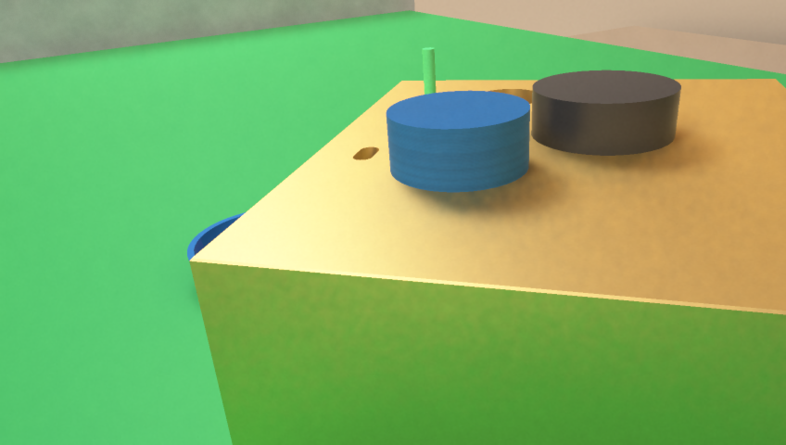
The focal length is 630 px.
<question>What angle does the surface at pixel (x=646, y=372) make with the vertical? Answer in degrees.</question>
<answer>0</answer>
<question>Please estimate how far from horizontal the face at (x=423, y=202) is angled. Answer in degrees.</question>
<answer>0</answer>
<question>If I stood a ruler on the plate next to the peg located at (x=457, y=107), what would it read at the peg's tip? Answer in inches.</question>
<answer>0.7</answer>
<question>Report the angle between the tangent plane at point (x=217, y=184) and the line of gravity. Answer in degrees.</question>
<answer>90</answer>
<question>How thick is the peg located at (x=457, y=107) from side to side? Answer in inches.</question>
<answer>1.6</answer>
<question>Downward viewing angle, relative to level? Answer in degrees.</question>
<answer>25</answer>
